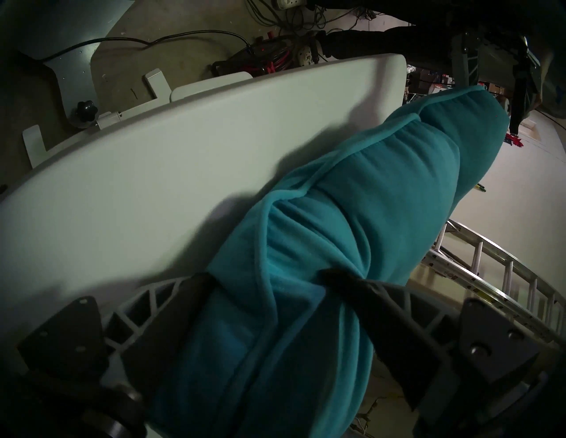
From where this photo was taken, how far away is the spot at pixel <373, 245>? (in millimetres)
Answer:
It's about 140 millimetres away.
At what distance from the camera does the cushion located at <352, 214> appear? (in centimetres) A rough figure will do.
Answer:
The cushion located at <352, 214> sits about 14 centimetres away.
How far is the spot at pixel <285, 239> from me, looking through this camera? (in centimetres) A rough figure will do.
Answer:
The camera is 11 centimetres from the spot at pixel <285, 239>.
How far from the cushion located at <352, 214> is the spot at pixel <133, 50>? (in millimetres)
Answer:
That's roughly 864 millimetres.
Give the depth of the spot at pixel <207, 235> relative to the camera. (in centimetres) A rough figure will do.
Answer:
It's roughly 13 centimetres from the lens.
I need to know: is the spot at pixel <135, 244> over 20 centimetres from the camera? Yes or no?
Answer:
no
